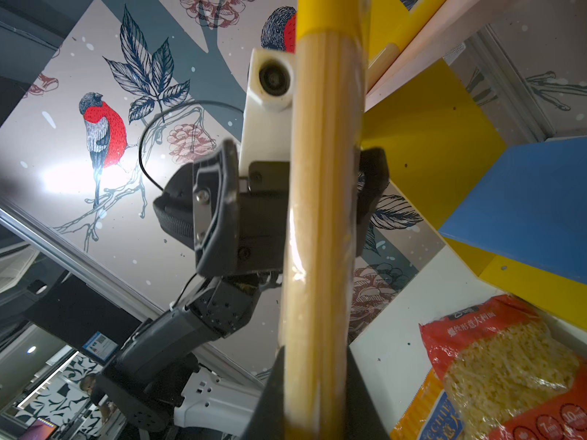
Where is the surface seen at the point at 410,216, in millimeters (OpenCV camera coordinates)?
(327, -9, 659)

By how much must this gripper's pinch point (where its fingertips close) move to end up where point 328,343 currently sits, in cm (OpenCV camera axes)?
(0.1, -1.9, -3.0)

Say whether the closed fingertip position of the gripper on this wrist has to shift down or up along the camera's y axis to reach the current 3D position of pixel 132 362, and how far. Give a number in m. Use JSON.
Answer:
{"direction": "down", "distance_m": 0.117}

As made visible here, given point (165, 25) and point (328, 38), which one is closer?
point (328, 38)

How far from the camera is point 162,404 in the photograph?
0.362m

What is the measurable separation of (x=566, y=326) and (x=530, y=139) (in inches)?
19.96

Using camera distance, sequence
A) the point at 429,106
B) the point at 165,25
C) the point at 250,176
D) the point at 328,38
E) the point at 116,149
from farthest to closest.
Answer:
the point at 116,149 → the point at 165,25 → the point at 429,106 → the point at 250,176 → the point at 328,38

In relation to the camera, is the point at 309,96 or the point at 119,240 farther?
the point at 119,240

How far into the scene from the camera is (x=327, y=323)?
6.5 cm

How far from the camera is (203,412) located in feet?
1.207

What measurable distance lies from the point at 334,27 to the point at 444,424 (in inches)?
17.86

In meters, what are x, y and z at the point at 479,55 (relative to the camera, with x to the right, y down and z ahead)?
(0.450, -0.371, 0.555)

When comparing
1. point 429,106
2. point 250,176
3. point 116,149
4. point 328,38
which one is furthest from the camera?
point 116,149

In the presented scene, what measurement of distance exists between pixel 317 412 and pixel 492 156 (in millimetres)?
540

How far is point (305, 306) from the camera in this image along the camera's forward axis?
2.57 inches

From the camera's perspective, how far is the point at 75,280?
0.754 m

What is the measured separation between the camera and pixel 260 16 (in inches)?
22.07

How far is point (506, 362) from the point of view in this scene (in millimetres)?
304

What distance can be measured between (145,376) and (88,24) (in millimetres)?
673

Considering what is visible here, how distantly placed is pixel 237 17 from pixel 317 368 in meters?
0.689

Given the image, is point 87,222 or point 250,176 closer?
point 250,176

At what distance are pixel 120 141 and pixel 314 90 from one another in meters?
0.710

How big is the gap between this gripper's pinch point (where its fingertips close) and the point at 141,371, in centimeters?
33.6

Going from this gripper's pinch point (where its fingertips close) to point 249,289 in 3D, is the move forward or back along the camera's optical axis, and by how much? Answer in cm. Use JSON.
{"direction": "forward", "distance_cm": 16.0}

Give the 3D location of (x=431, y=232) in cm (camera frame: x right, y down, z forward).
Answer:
(39.2, 3.3, 66.7)

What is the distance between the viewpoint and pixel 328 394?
0.215 feet

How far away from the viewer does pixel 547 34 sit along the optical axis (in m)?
0.443
